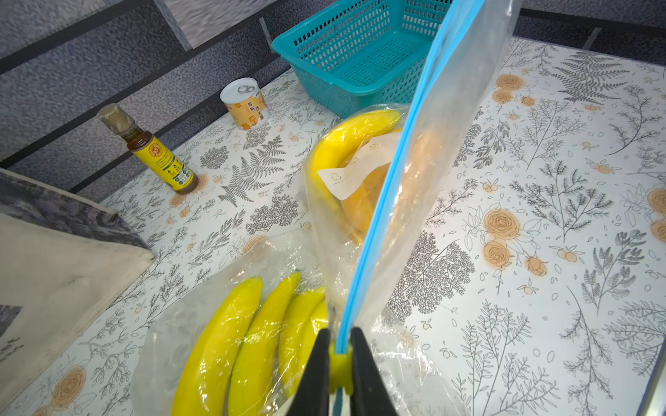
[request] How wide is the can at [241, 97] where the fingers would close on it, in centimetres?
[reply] About 6.9 centimetres.
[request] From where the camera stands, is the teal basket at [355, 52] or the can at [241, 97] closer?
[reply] the can
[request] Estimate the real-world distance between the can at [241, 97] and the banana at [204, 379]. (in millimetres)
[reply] My estimate is 412 millimetres.
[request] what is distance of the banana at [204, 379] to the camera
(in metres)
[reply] About 0.181 metres.
